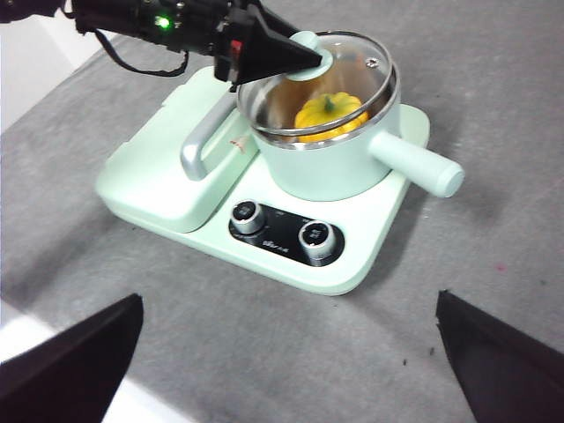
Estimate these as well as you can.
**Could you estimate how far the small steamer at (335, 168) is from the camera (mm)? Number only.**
380

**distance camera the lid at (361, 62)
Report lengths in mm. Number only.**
399

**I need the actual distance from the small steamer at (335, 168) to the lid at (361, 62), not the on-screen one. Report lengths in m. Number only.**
0.114

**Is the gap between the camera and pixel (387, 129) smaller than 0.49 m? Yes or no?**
Yes.

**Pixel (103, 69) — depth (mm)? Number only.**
869

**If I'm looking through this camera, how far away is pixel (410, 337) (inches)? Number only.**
14.6

